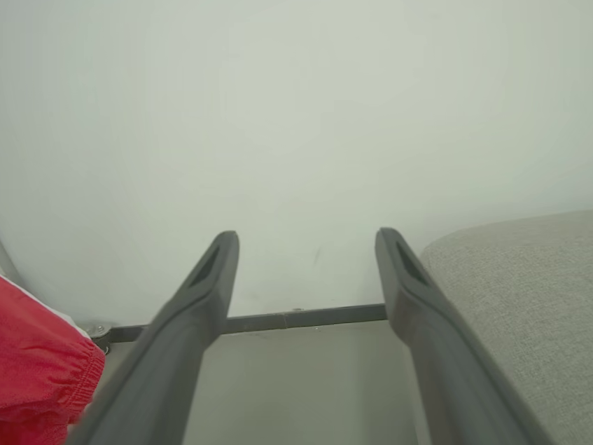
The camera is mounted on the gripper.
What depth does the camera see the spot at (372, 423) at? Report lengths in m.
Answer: 0.591 m
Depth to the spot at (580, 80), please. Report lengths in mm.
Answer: 557 mm
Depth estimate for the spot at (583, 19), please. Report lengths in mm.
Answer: 517 mm
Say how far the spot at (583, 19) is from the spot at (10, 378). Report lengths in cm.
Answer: 80.6 cm
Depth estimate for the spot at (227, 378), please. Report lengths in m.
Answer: 0.729 m
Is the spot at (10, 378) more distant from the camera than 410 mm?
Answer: nope
